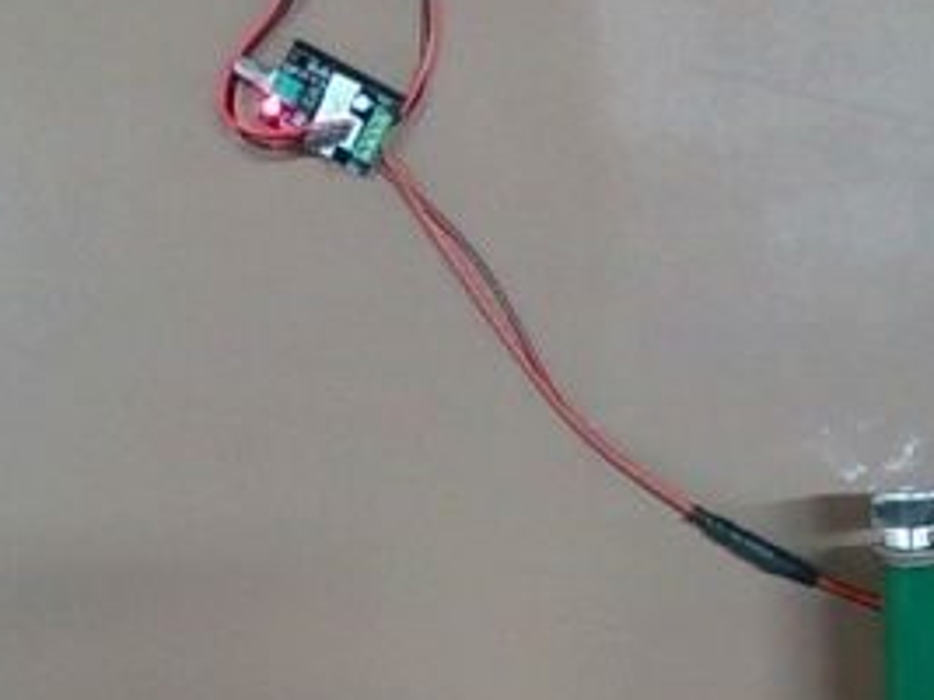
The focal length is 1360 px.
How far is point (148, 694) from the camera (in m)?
0.574
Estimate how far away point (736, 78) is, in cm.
53.4
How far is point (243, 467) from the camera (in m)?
0.559
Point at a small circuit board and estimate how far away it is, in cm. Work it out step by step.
Pixel: (327, 96)
Opposite edges: (270, 75), (387, 139)
Span in pixels = sqrt((387 - 270)^2 + (139 - 75)^2) = 133 px
Actual span ≈ 5.1 cm
Depth = focal length * actual span / span in pixels = 1360 * 5.1 / 133 = 52.2 cm
